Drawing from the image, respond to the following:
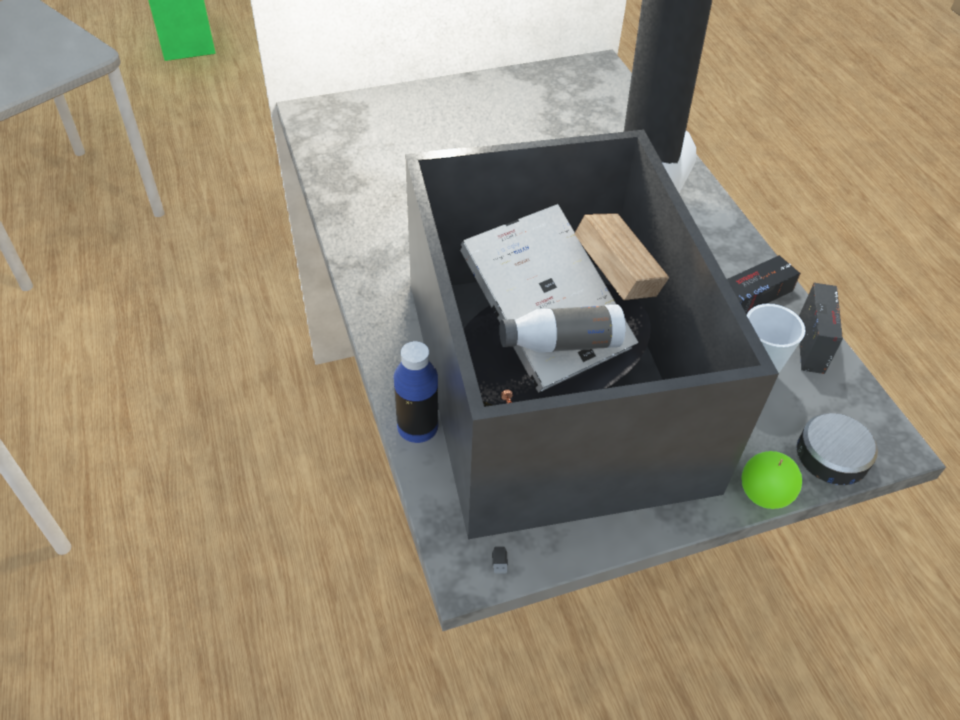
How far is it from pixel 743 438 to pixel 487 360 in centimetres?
33.1

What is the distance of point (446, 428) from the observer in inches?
40.05

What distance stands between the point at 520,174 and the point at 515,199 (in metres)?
0.04

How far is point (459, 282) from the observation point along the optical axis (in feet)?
3.96

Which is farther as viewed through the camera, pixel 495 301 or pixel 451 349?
pixel 495 301

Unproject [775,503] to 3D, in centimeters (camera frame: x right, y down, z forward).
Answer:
(32.6, 15.8, 96.5)

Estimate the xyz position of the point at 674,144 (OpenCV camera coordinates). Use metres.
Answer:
(0.255, -0.283, 1.149)

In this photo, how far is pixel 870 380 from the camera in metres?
1.13

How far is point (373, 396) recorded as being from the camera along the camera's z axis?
1.08 m

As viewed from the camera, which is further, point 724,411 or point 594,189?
point 594,189

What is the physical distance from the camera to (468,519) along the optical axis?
0.93 metres

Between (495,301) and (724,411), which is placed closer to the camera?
(724,411)

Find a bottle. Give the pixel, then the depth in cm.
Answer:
(566, 329), 94.7 cm

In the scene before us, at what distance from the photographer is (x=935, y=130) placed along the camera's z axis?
2.69 m

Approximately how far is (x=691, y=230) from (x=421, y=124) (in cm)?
63.8

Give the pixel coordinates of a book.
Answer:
(541,280)

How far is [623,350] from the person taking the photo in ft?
3.38

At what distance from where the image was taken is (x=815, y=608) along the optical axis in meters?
1.66

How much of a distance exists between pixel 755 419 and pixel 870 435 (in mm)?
220
